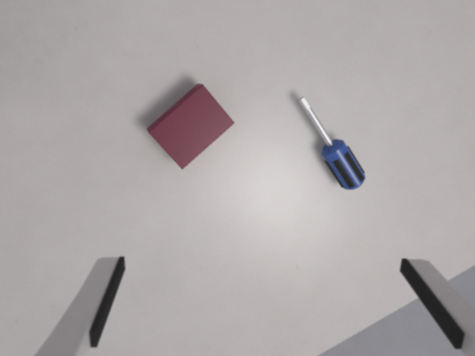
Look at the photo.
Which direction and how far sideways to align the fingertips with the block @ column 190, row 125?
Left 3.4 centimetres
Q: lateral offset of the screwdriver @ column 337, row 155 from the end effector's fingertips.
Right 8.3 centimetres
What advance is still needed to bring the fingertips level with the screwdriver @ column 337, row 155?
22.4 centimetres
